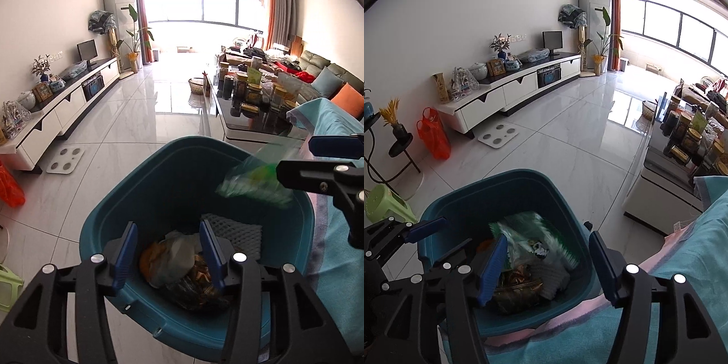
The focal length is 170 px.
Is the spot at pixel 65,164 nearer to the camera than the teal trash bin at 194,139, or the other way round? The teal trash bin at 194,139
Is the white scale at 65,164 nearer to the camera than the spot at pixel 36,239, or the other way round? The spot at pixel 36,239
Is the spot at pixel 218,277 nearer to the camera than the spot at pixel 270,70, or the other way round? The spot at pixel 218,277
